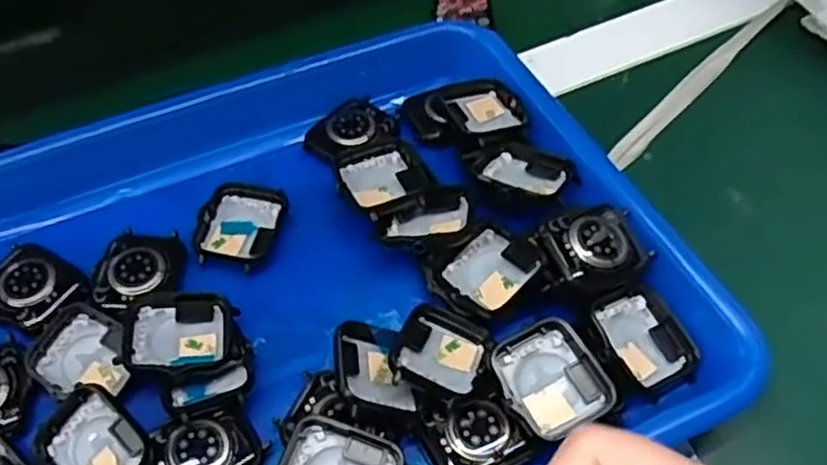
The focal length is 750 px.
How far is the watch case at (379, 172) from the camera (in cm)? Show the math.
Edge pixels: (339, 188), (424, 163)
Real size ≈ 4.1 cm
Apparent size = √((424 − 339)² + (188 − 163)²) = 89 px
Depth = focal length × real size ÷ apparent size = 750 × 4.1 ÷ 89 = 34.6 cm
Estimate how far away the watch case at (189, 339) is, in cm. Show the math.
Edge pixels: (123, 337), (242, 337)
Real size ≈ 4.9 cm
Apparent size = 242 − 123 = 119 px
Depth = focal length × real size ÷ apparent size = 750 × 4.9 ÷ 119 = 30.9 cm
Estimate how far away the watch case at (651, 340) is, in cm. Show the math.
Edge pixels: (607, 294), (669, 388)
Real size ≈ 4.6 cm
Apparent size = √((669 − 607)² + (388 − 294)²) = 113 px
Depth = focal length × real size ÷ apparent size = 750 × 4.6 ÷ 113 = 30.5 cm
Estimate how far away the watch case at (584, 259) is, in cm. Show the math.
Edge pixels: (544, 276), (635, 237)
Real size ≈ 4.2 cm
Apparent size = √((635 − 544)² + (276 − 237)²) = 99 px
Depth = focal length × real size ÷ apparent size = 750 × 4.2 ÷ 99 = 31.8 cm
